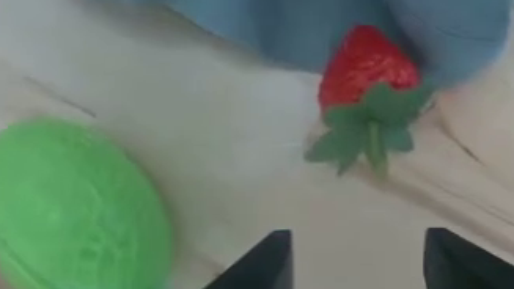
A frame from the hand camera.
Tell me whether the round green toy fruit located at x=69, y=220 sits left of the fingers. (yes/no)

yes

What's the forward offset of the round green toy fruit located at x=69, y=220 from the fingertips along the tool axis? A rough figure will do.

approx. 3 cm

